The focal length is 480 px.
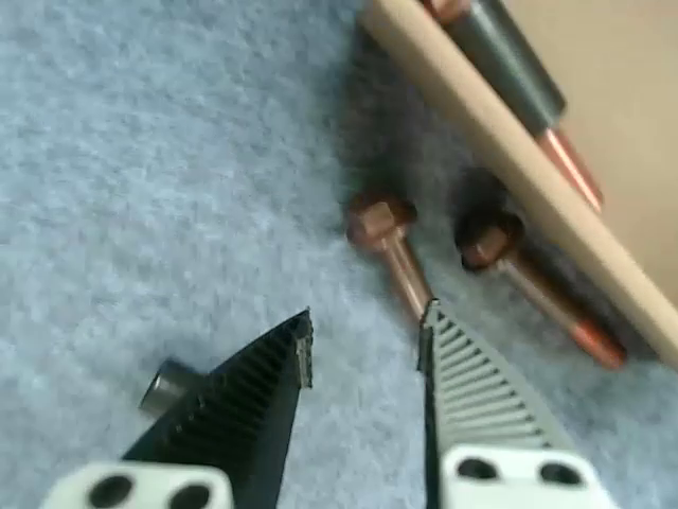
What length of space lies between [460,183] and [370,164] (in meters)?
0.027

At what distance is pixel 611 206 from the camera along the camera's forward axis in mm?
138

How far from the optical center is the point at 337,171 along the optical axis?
0.136 meters

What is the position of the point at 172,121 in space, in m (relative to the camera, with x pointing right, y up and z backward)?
(-0.046, 0.037, -0.131)

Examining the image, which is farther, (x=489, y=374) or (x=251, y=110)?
(x=251, y=110)

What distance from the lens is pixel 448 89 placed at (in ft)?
0.283

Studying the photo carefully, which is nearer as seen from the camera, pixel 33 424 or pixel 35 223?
pixel 35 223

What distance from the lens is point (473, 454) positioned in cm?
7.8

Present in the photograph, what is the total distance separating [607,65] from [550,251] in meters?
0.053

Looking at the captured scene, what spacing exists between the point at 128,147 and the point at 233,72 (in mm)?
36

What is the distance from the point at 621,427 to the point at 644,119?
105 millimetres

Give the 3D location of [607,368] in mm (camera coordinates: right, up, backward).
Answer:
(88, -37, -157)

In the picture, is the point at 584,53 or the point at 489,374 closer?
the point at 489,374

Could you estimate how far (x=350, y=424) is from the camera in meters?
0.167

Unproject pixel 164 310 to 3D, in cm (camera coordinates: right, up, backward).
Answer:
(-5.5, -1.7, -15.0)

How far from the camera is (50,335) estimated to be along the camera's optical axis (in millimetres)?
153

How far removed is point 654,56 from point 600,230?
6.9cm

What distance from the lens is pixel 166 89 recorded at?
128mm

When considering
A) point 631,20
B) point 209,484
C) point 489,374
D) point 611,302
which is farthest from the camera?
point 611,302

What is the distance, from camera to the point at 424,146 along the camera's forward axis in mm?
134

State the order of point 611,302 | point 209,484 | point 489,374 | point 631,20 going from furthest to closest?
point 611,302, point 631,20, point 489,374, point 209,484

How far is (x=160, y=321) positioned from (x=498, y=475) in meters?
0.113

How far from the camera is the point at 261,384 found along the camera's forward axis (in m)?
0.102
